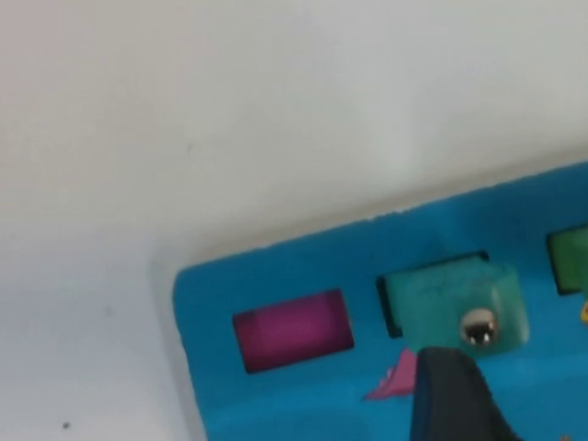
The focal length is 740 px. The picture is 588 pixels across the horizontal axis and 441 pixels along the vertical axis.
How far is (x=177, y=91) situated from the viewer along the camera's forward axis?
0.173 meters

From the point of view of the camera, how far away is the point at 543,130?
169 mm

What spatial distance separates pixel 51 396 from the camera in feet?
0.583

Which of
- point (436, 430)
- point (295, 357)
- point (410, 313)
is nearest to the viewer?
point (436, 430)

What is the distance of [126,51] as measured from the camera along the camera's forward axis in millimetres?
173

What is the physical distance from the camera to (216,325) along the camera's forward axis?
167mm

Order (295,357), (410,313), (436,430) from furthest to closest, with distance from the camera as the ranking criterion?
(295,357)
(410,313)
(436,430)

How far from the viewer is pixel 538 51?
6.66 inches

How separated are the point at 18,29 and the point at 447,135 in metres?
0.101

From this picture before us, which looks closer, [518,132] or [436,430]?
[436,430]

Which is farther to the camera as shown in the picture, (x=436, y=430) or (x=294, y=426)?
(x=294, y=426)

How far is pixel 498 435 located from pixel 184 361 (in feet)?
0.345

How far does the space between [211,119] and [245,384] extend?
62mm

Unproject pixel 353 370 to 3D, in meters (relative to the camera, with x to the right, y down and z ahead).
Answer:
(0.014, 0.034, 0.167)

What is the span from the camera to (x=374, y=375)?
16.7 centimetres

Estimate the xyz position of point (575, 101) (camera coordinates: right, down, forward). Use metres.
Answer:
(0.063, -0.027, 0.169)

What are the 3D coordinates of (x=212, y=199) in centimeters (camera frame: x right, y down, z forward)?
(-1.9, -0.5, 17.4)

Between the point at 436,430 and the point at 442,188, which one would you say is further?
the point at 442,188

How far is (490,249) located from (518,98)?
0.117 ft

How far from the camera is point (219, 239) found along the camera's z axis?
17.4cm

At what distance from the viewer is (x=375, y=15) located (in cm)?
17.0

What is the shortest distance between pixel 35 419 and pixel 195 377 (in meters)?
0.043

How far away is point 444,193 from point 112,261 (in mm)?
79
